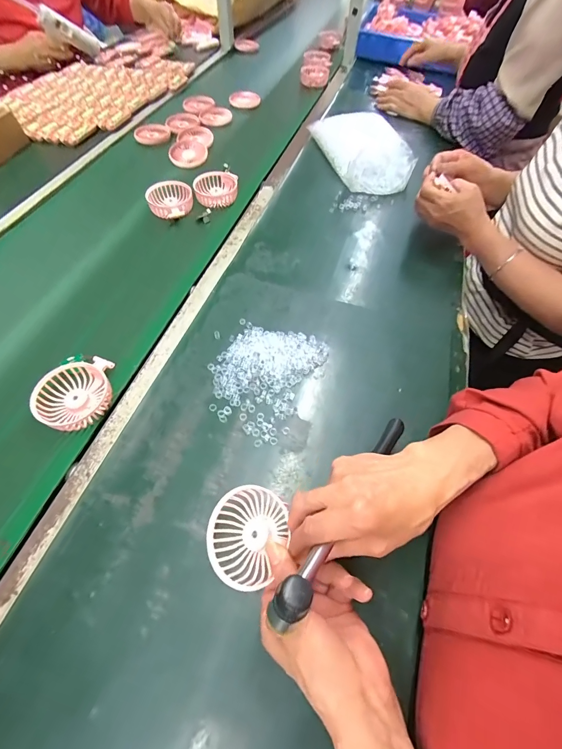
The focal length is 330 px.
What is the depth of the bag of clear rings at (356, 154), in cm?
77.5
